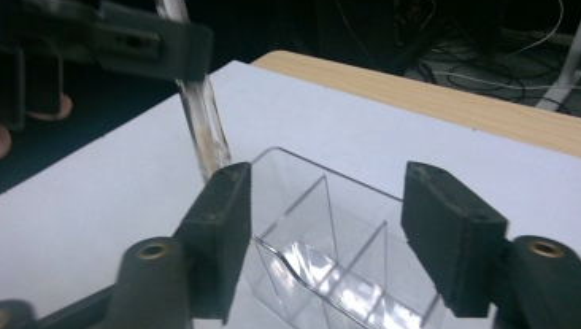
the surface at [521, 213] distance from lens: 0.271 m
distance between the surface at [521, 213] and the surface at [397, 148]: 0.126 m
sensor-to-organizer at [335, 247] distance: 0.251 m
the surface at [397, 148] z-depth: 0.356 m
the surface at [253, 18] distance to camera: 1.406 m
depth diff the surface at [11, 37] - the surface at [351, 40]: -1.494 m
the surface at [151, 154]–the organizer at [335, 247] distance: 0.282 m
